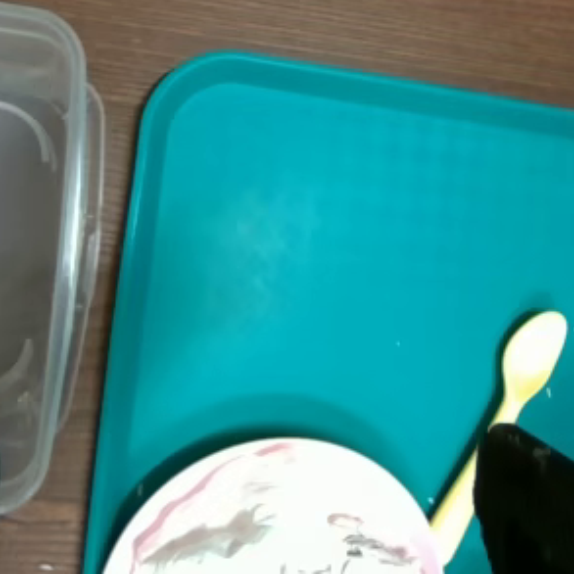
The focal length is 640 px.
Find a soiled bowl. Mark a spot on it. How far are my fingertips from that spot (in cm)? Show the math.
Where the fingertips would meet: at (232, 447), depth: about 9.5 cm
Soiled bowl: at (287, 506), depth: about 32.5 cm
Forward = object depth - fingertip depth = 32.5 - 9.5 = 23.0 cm
Right of the fingertips: about 2.5 cm
Down from the fingertips: about 11.2 cm
Straight-line distance = sqrt(forward^2 + right^2 + down^2) = sqrt(23.0^2 + 2.5^2 + 11.2^2) = 25.7 cm
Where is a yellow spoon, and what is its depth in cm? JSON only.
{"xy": [531, 355], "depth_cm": 36.6}
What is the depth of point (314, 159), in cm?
35.6
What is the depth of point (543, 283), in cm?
38.0
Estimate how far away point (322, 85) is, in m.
0.351
